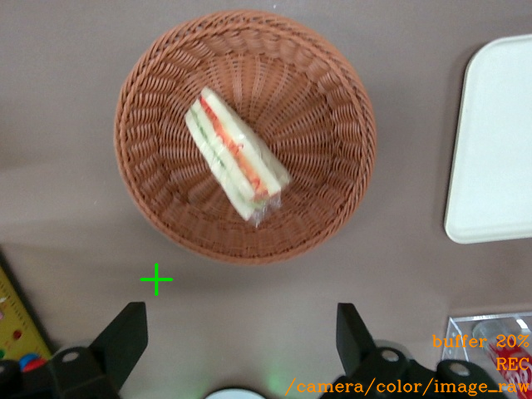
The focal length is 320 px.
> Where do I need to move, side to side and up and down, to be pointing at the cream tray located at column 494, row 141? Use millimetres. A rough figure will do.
right 301 / up 89
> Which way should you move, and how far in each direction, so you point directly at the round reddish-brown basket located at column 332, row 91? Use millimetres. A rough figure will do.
right 84 / up 142
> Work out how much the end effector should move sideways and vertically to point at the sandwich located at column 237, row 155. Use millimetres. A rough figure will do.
left 17 / up 74
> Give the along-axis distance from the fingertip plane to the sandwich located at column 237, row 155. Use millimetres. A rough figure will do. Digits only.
169
